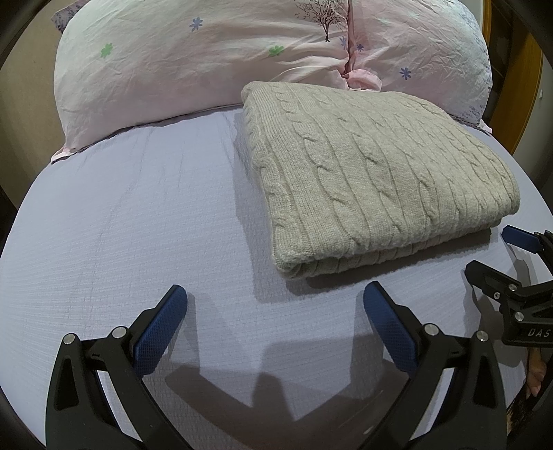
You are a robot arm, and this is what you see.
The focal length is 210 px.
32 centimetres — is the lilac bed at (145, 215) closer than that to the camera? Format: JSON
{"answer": true}
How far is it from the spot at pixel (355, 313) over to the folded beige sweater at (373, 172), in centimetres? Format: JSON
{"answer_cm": 7.8}
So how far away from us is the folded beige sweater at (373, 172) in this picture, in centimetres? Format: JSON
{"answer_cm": 10.6}
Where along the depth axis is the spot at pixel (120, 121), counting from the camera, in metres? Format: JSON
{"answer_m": 0.229}
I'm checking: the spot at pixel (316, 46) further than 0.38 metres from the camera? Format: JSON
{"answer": false}
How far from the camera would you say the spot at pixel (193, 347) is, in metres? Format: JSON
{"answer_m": 0.089}
